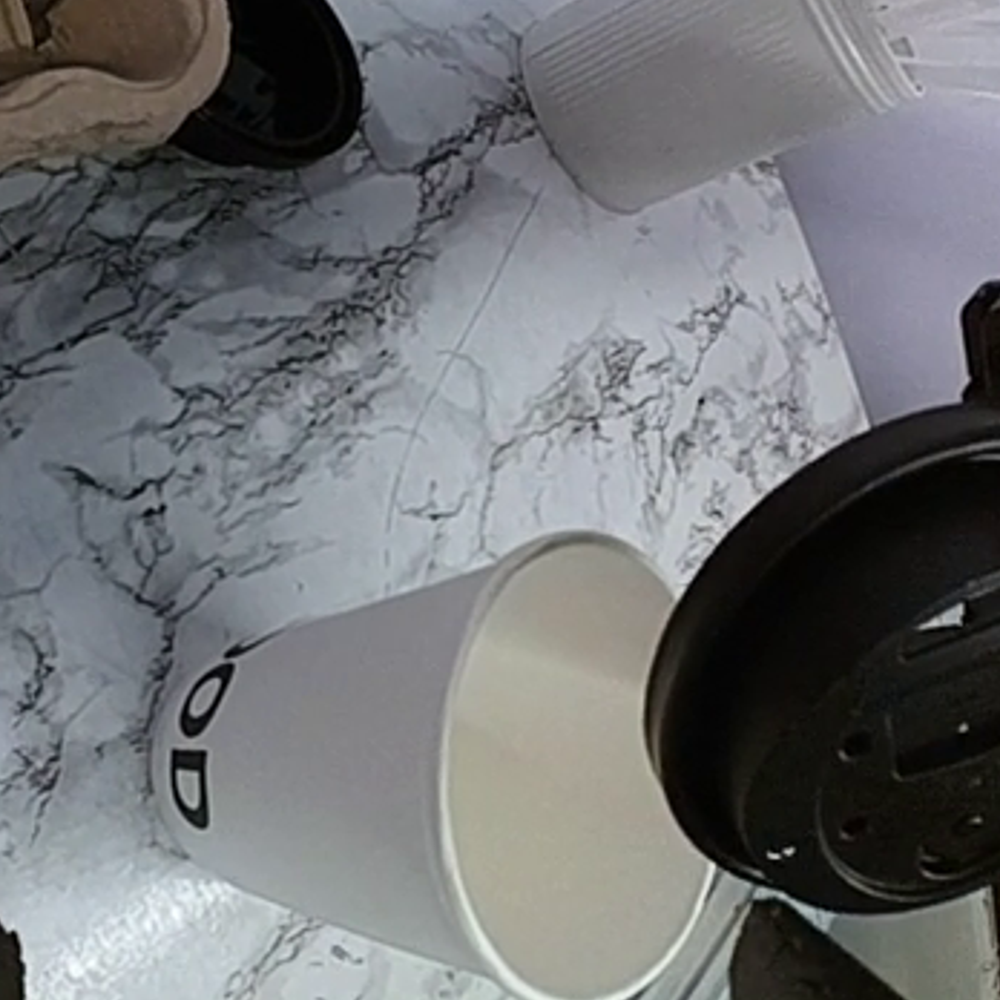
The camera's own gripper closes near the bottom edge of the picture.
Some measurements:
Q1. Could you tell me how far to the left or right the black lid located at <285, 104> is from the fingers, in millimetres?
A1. 27 to the left

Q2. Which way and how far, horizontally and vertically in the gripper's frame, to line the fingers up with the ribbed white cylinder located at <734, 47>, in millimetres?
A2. 145 to the right / 94 up

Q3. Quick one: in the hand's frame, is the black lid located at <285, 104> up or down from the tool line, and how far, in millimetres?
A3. 68 up

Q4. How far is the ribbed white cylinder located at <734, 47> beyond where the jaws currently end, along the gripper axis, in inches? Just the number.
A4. 12.6

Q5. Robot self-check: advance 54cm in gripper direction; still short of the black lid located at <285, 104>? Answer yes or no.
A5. no

